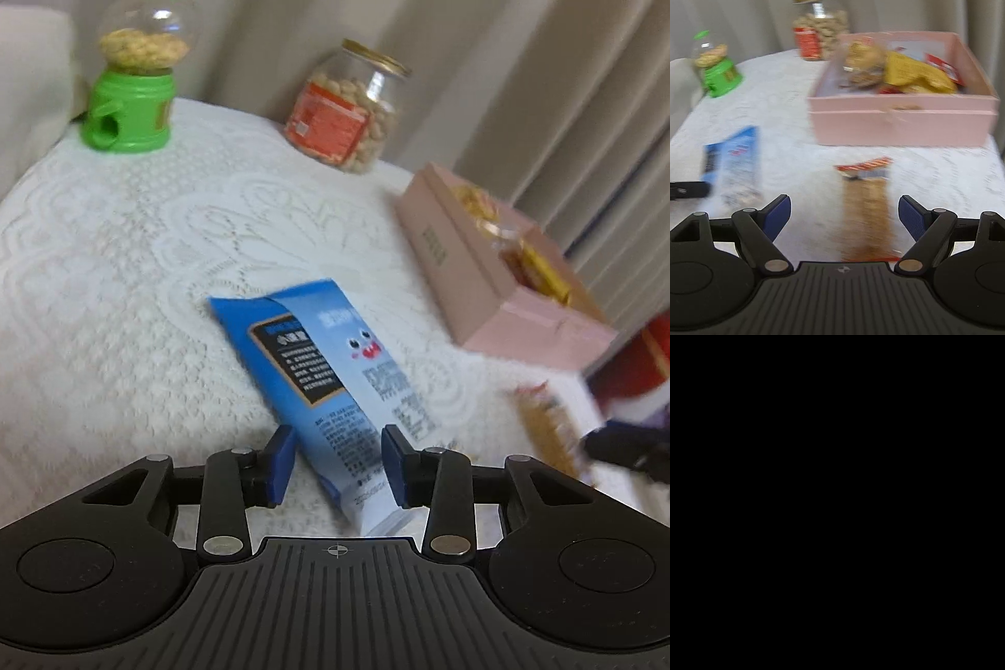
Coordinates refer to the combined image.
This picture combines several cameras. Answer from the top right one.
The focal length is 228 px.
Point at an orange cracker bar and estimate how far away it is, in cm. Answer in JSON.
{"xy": [867, 213], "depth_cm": 20.3}
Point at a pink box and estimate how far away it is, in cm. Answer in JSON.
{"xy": [902, 118], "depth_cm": 22.2}
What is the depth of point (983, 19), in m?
0.360
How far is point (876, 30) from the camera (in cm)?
48.6
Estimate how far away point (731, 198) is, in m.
0.246
